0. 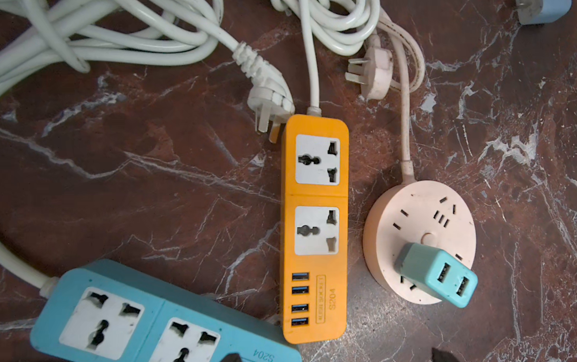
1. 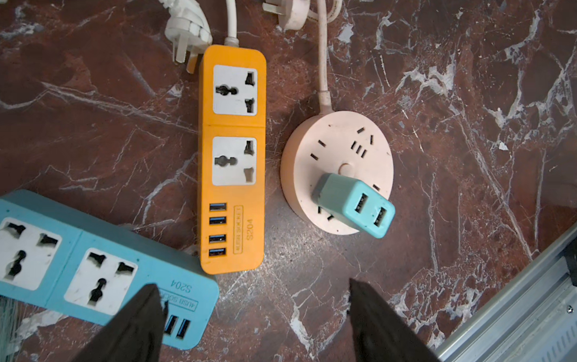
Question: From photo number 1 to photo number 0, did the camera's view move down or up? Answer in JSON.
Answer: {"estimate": "up"}

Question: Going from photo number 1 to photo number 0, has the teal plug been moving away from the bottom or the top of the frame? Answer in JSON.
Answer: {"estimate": "the top"}

